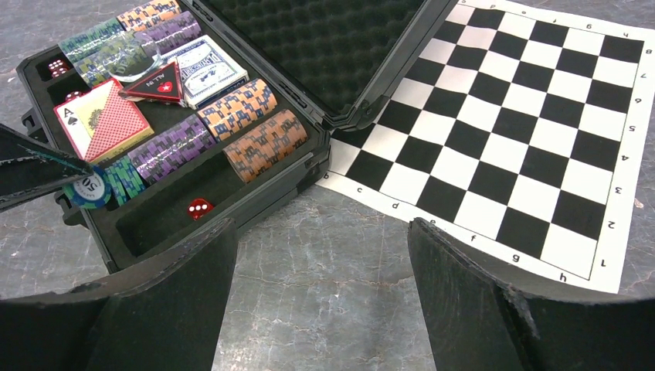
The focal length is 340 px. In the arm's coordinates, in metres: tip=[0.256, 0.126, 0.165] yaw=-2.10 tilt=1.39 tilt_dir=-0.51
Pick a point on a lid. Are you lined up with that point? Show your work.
Lid: at (337, 46)
Spot straight below the gripper: (346, 293)
Offset right in the picture ≈ 0.003 m
Offset up in the picture ≈ 0.214 m
Picture right, in the arm's axes = (cos(yaw), sin(yaw)) = (cos(-2.10), sin(-2.10)) = (-0.505, -0.863)
Picture up, in the arm's axes = (-sin(yaw), cos(yaw)) = (0.863, -0.505)
Move = offset right · picture right + offset up · picture up = 0.003 · (-0.505, -0.863) + 0.214 · (0.863, -0.505) = (0.183, -0.111) m
New position = tip + move = (0.256, 0.126) + (0.183, -0.111) = (0.439, 0.015) m
Length of the move = √(0.183² + (-0.111)²) = 0.214 m
Lined up (within 0.02 m)? 0.214 ≥ 0.02, so no
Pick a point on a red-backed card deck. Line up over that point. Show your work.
Red-backed card deck: at (105, 125)
Spot straight below the gripper: (346, 293)
Offset right in the picture ≈ -0.217 m
Offset up in the picture ≈ 0.143 m
Picture right, in the arm's axes = (cos(yaw), sin(yaw)) = (cos(-2.10), sin(-2.10)) = (-0.505, -0.863)
Picture up, in the arm's axes = (-sin(yaw), cos(yaw)) = (0.863, -0.505)
Move = offset right · picture right + offset up · picture up = -0.217 · (-0.505, -0.863) + 0.143 · (0.863, -0.505) = (0.233, 0.115) m
New position = tip + move = (0.256, 0.126) + (0.233, 0.115) = (0.489, 0.241) m
Length of the move = √(0.233² + 0.115²) = 0.260 m
Lined up before moving (within 0.02 m)? 0.260 ≥ 0.02, so no
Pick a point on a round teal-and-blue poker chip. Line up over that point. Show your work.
Round teal-and-blue poker chip: at (87, 192)
Spot straight below the gripper: (346, 293)
Offset right in the picture ≈ -0.198 m
Offset up in the picture ≈ 0.066 m
Picture right, in the arm's axes = (cos(yaw), sin(yaw)) = (cos(-2.10), sin(-2.10)) = (-0.505, -0.863)
Picture up, in the arm's axes = (-sin(yaw), cos(yaw)) = (0.863, -0.505)
Move = offset right · picture right + offset up · picture up = -0.198 · (-0.505, -0.863) + 0.066 · (0.863, -0.505) = (0.157, 0.138) m
New position = tip + move = (0.256, 0.126) + (0.157, 0.138) = (0.413, 0.264) m
Length of the move = √(0.157² + 0.138²) = 0.209 m
Lined up before moving (within 0.02 m)? 0.209 ≥ 0.02, so no
